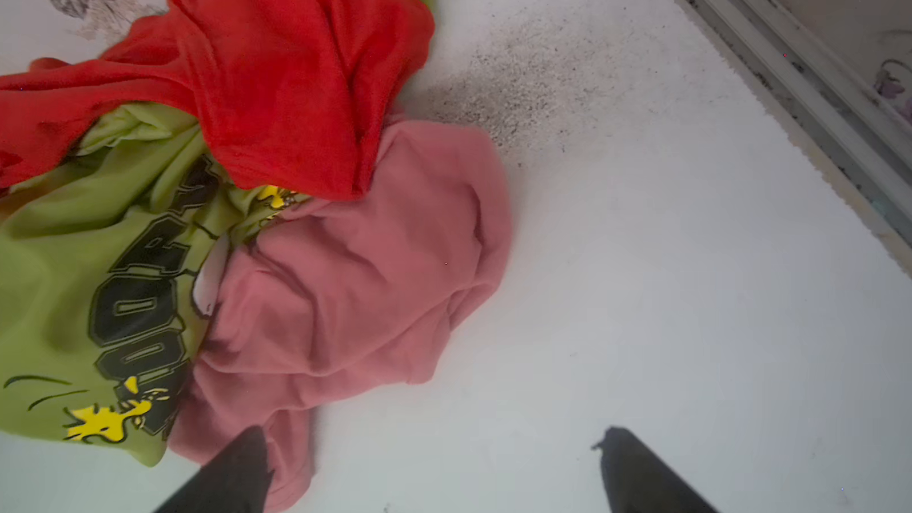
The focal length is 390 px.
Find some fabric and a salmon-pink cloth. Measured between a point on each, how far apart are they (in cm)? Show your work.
Fabric: at (71, 295), depth ≈ 18.0 cm
Salmon-pink cloth: at (353, 286), depth ≈ 23.4 cm
Difference across the image ≈ 12.2 cm
Depth difference = 23.4 - 18.0 = 5.4 cm
Straight-line distance = √(difference across the image² + depth difference²) = √(12.2² + 5.4²) = 13.3 cm
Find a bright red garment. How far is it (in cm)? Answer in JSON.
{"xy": [284, 48], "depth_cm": 22.9}
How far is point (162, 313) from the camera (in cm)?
20.5
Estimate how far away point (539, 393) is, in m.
0.211
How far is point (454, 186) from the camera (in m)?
0.228
